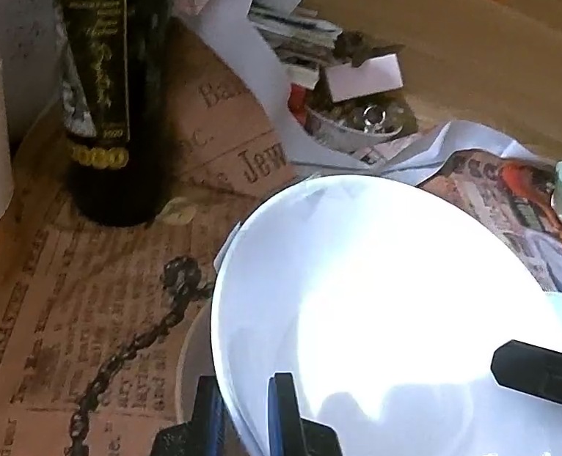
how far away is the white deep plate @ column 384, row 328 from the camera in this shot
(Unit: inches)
~6.9 inches.

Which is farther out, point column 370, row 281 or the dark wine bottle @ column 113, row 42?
The dark wine bottle @ column 113, row 42.

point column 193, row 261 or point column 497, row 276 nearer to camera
Point column 497, row 276.

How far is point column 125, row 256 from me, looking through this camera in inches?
~10.7 inches.

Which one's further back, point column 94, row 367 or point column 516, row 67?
Point column 516, row 67.

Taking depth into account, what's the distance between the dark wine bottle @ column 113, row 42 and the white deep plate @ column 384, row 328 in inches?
~7.8 inches.

